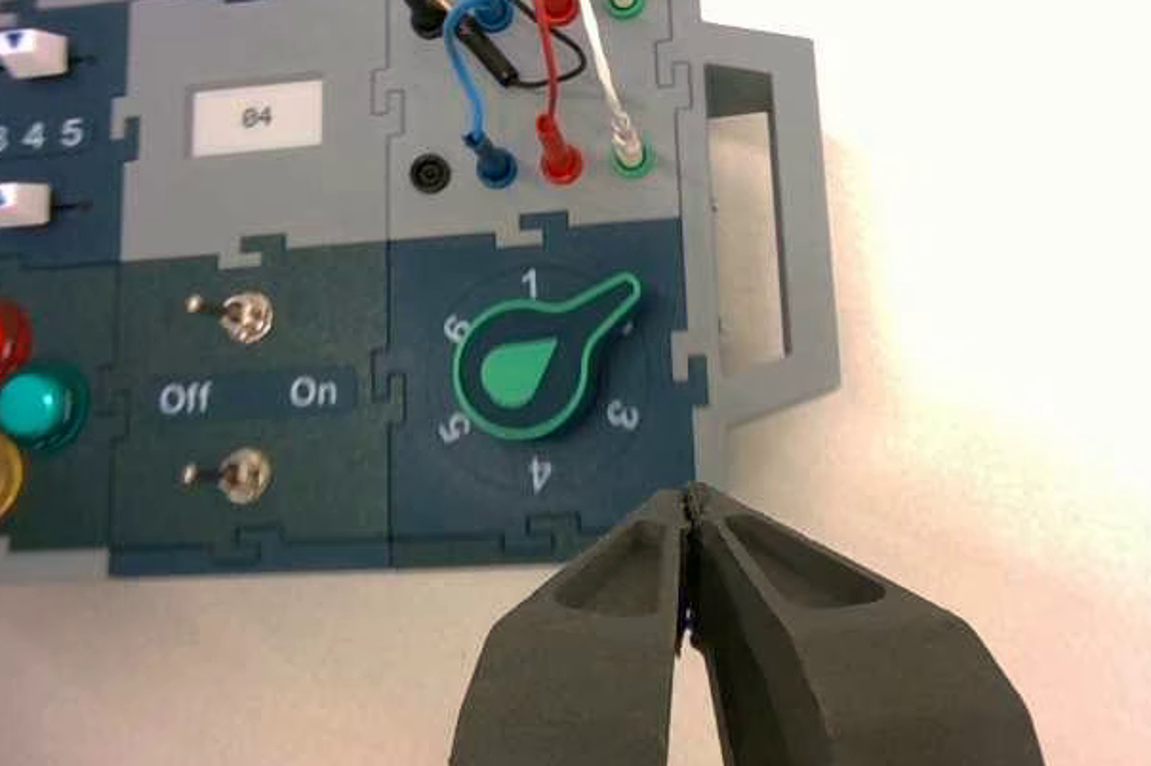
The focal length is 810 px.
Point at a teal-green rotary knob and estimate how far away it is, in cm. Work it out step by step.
Location: (44, 391)
Edge pixels: (40, 366), (40, 448)
Size in the image = 448 - 366 = 82 px
Physical size ≈ 2.8 cm
Depth = focal length · physical size / size in the image = 810 · 2.8 / 82 = 27.7 cm
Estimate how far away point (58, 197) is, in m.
0.29
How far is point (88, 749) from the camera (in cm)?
35.1
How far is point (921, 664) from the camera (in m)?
0.08
